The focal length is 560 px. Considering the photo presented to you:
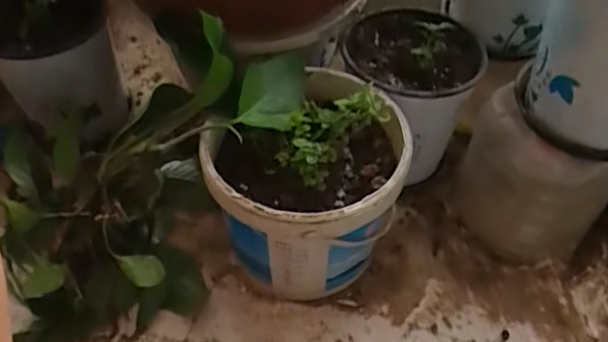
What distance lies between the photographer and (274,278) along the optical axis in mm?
607

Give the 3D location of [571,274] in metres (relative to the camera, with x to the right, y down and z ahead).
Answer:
(0.314, 0.121, 0.656)

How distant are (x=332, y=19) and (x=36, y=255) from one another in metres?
0.430

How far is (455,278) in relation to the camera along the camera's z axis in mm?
650

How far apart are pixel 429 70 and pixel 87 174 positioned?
1.382ft

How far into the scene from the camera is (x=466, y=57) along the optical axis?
24.51 inches

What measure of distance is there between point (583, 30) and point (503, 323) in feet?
1.051

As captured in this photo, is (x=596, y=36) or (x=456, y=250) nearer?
(x=596, y=36)

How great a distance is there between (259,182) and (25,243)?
275mm

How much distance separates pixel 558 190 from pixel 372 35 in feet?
0.905

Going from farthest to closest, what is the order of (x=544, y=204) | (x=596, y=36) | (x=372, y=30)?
1. (x=372, y=30)
2. (x=544, y=204)
3. (x=596, y=36)

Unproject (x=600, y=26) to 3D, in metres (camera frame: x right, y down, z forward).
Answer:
(0.240, -0.117, 0.454)

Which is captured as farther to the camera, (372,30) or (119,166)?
(372,30)

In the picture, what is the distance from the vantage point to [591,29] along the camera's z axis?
46.3 centimetres

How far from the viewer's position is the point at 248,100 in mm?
576

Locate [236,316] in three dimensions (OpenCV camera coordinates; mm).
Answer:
(-76, 163, 630)

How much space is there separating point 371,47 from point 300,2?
0.118 m

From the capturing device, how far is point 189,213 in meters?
0.718

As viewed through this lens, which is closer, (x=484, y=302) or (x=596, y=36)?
(x=596, y=36)

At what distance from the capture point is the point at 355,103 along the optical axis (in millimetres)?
527

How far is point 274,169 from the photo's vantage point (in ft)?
1.905

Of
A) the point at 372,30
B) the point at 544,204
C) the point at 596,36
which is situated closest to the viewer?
the point at 596,36

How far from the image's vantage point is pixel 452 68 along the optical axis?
24.54 inches
